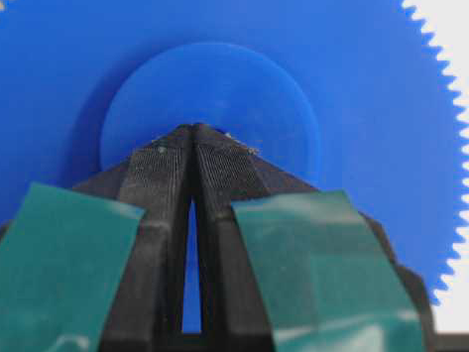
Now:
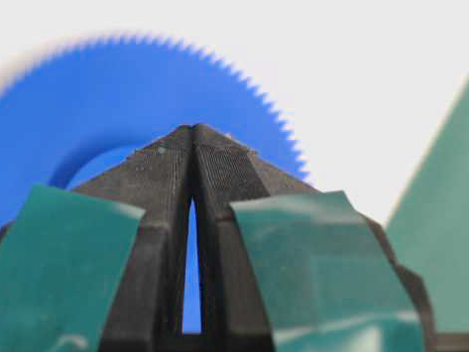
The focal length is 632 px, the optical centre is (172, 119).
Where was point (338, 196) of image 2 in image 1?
on the gripper
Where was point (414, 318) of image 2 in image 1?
on the gripper
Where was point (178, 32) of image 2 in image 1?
out of view
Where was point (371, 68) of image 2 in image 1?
out of view
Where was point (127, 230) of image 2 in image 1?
on the gripper
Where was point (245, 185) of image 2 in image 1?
on the gripper
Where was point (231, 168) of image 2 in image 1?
on the gripper
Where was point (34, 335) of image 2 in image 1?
on the gripper
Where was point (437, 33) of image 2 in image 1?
out of view
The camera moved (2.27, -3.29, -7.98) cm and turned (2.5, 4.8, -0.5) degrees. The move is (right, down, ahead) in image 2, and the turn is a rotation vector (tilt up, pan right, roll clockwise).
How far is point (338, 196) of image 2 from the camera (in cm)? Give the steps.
In image 1: it moves with the camera, so can't triangulate
Estimated depth: about 8.8 cm
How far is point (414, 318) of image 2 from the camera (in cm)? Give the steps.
In image 1: it moves with the camera, so can't triangulate
Estimated depth: about 6.3 cm
